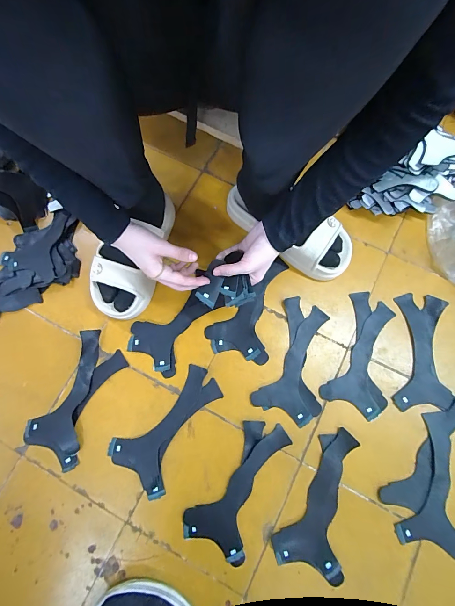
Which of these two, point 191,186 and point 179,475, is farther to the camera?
point 191,186

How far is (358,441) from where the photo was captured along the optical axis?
471mm

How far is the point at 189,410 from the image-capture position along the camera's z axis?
1.629ft

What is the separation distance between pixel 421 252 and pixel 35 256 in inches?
28.15

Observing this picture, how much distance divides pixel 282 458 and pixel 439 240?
0.479 metres

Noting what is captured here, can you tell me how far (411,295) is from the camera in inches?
21.00

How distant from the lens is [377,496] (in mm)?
457

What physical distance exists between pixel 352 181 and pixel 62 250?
50.2 cm

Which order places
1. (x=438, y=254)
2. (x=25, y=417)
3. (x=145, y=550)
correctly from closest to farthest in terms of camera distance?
(x=145, y=550)
(x=25, y=417)
(x=438, y=254)

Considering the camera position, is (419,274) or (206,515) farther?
(419,274)

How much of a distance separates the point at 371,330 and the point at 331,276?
0.117 metres

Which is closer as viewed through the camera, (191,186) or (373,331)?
(373,331)

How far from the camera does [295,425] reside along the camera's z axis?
48.5cm

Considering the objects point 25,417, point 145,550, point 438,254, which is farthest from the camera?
point 438,254

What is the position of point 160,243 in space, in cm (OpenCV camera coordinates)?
(-9.2, -8.3, 41.8)

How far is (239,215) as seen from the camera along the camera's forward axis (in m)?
0.557

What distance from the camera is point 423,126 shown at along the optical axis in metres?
0.299

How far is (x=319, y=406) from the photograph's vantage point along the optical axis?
494 millimetres

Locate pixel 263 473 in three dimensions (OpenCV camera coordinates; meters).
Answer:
(0.056, 0.265, 0.469)

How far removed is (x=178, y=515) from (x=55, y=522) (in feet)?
0.620

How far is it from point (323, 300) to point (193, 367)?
10.21 inches

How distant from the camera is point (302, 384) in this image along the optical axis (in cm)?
50.4

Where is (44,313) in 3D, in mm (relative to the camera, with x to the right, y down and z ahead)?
(-330, 18, 545)
